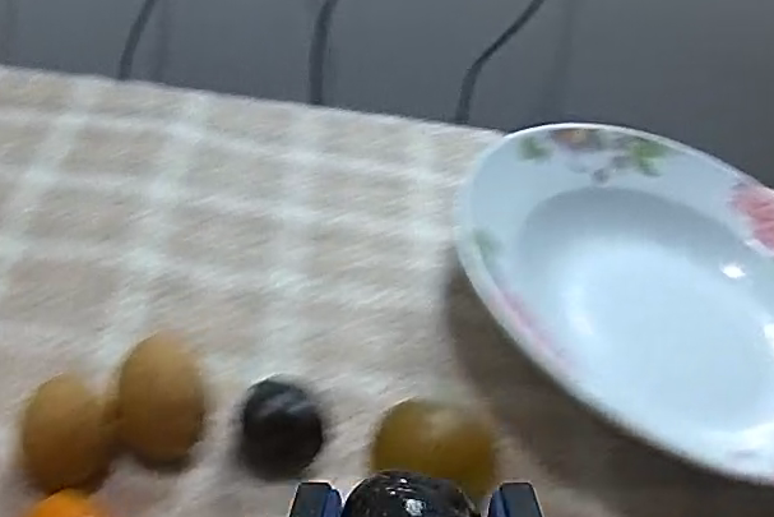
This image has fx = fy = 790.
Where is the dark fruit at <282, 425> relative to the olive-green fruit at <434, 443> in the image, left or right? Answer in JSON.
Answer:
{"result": "left"}
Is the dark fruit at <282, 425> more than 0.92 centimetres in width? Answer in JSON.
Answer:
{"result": true}
